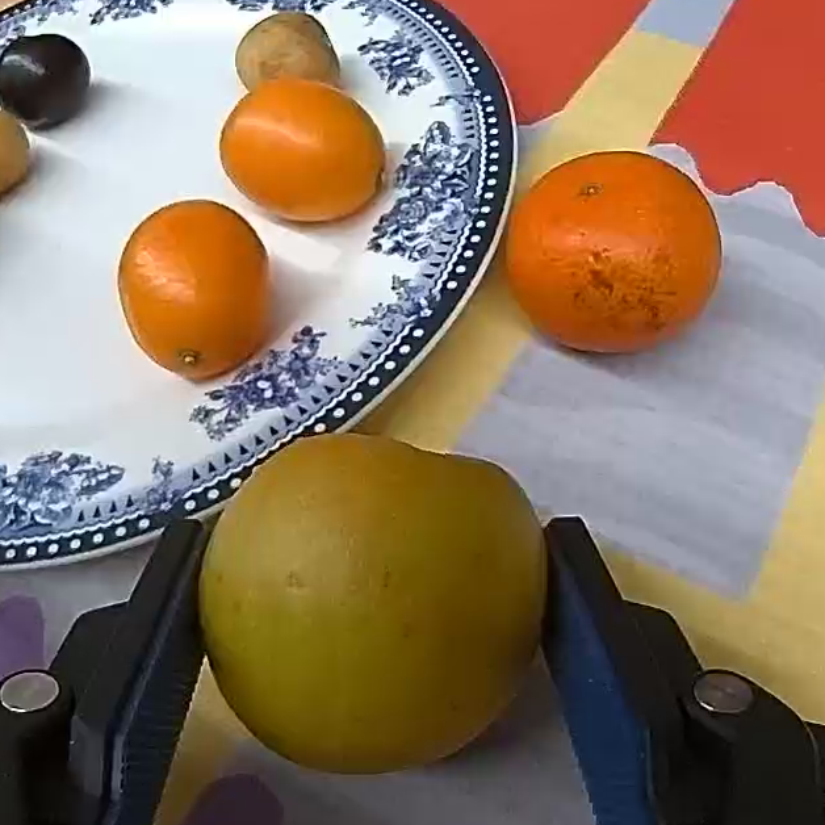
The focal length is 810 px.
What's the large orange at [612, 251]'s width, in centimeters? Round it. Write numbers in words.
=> Four centimetres.
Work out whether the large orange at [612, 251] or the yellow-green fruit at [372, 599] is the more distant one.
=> The large orange.
